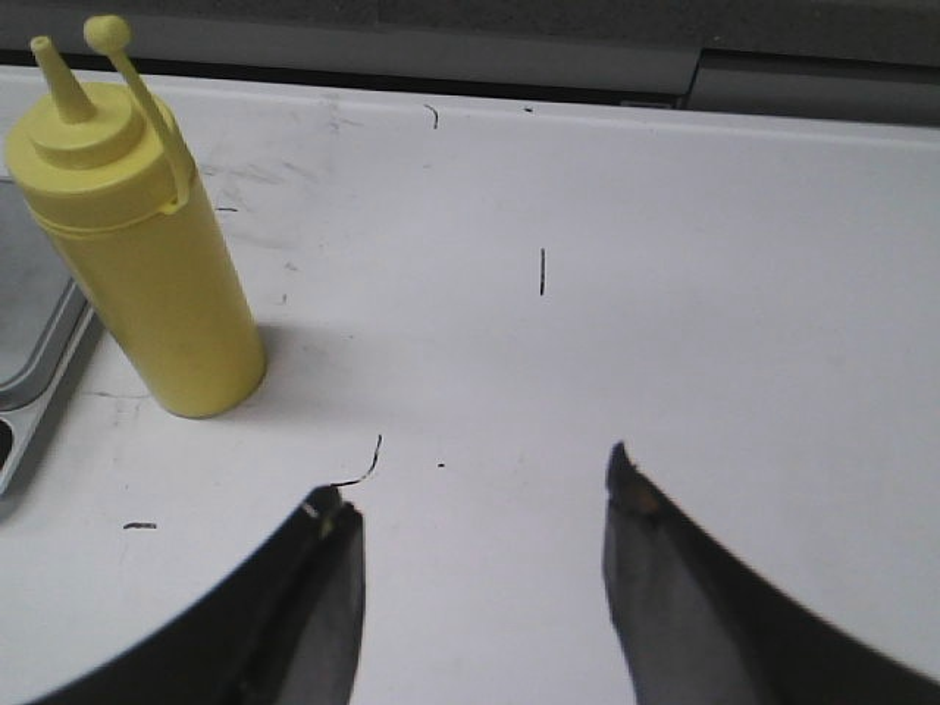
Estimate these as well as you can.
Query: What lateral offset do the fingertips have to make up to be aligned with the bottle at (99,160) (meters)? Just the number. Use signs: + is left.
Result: 0.132
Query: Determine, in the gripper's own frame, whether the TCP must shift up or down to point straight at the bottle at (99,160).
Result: up
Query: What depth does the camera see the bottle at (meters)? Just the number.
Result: 0.255
